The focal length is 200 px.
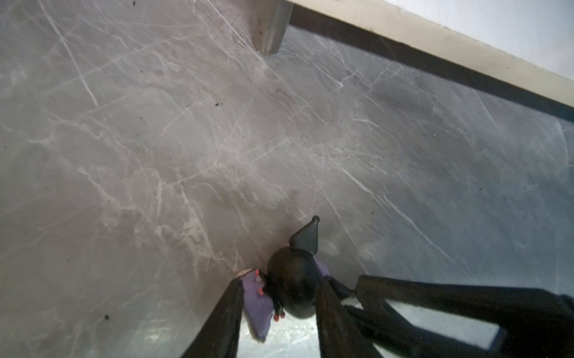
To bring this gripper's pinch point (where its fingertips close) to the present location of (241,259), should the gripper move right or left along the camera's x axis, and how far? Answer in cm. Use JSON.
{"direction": "left", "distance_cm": 2.5}

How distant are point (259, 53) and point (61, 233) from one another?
158mm

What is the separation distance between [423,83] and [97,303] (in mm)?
288

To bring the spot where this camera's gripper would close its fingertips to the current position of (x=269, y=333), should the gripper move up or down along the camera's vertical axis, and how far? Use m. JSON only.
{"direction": "down", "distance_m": 0.042}

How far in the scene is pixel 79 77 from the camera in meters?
0.119

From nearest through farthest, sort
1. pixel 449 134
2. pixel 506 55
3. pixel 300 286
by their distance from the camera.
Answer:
pixel 300 286 → pixel 506 55 → pixel 449 134

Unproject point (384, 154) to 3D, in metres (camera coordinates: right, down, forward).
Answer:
(0.086, -0.016, 0.167)

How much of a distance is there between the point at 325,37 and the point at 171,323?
0.219 meters

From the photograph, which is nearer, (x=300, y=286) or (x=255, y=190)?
(x=300, y=286)

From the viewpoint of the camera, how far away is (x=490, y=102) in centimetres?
21.3

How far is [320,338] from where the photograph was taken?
0.087 m

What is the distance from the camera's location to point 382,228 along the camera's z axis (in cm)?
15.7

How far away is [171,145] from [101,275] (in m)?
0.076

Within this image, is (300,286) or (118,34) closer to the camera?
(300,286)

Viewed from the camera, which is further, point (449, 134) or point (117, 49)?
point (449, 134)

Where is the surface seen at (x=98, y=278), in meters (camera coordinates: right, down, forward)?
(-0.098, 0.052, 0.108)

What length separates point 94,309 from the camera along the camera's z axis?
0.106 meters

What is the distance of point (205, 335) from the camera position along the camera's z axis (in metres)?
0.062

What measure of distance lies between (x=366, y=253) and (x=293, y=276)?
77mm

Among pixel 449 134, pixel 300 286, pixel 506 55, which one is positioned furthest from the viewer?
pixel 449 134

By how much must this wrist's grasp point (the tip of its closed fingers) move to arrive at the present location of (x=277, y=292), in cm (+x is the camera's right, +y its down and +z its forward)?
(-0.2, 0.7, 0.9)

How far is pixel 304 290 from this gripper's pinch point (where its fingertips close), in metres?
0.013

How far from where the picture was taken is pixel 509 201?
0.199m

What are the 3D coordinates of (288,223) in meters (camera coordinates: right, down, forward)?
(0.006, 0.031, 0.139)

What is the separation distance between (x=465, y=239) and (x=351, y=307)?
152mm

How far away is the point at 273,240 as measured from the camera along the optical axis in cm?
13.4

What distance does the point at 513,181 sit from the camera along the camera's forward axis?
20.4cm
